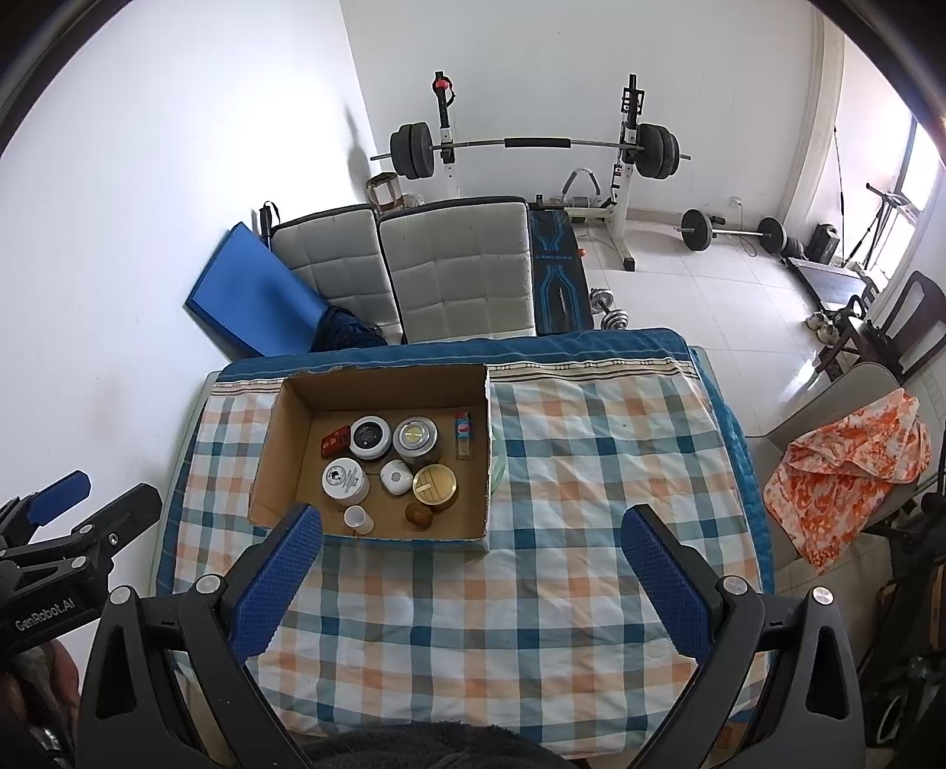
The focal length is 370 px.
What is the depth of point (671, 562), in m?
0.078
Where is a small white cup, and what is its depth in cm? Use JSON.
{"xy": [359, 522], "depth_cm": 49.0}
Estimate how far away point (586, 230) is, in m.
2.108
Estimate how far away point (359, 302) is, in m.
1.126
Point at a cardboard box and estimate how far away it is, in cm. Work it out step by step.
Location: (313, 404)
Edges: (367, 541), (374, 368)
Size in pixels = sqrt((374 - 367)**2 + (541 - 368)**2) = 173 px
Actual size ~ 26.5 cm
Depth = focal length * actual size / size in pixels = 370 * 26.5 / 173 = 56.7 cm
